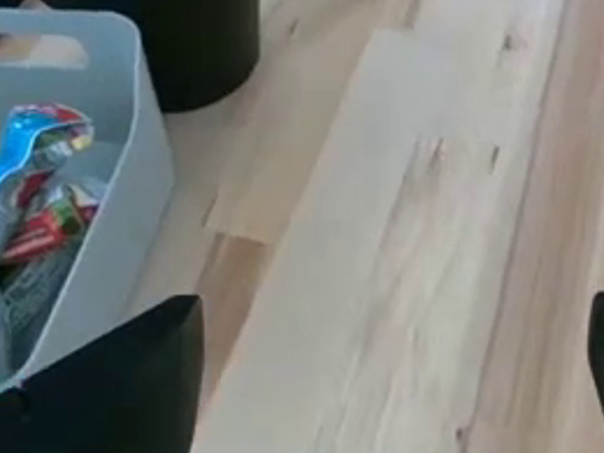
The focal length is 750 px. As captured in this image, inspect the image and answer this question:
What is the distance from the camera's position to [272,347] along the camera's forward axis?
1.025ft

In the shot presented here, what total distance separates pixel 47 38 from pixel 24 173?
0.09 metres

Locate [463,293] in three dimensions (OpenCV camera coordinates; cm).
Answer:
(6.7, 2.8, 31.2)

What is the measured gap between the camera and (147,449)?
0.09 metres

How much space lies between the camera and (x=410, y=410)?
0.29 metres

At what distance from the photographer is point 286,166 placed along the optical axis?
36.7 centimetres

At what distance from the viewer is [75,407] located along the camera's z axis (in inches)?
2.86

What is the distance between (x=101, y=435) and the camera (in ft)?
0.24

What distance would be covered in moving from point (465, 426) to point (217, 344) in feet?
0.35

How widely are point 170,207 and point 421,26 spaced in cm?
16.9

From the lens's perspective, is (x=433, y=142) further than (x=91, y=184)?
Yes

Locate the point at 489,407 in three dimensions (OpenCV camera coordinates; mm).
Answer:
(71, 68, 283)

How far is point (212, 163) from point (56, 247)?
0.10 metres

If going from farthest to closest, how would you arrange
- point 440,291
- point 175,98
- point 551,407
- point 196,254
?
point 175,98
point 196,254
point 440,291
point 551,407

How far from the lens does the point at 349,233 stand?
13.35 inches

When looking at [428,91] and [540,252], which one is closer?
[540,252]

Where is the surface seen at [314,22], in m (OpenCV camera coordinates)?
(0.008, -0.116, 0.425)

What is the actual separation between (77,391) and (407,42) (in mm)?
356

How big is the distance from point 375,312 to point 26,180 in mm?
150

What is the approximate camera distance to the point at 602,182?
33.1cm

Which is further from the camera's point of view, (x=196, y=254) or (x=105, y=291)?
(x=196, y=254)

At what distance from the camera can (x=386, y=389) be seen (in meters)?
0.29

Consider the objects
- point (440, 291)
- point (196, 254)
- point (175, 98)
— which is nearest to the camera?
point (440, 291)
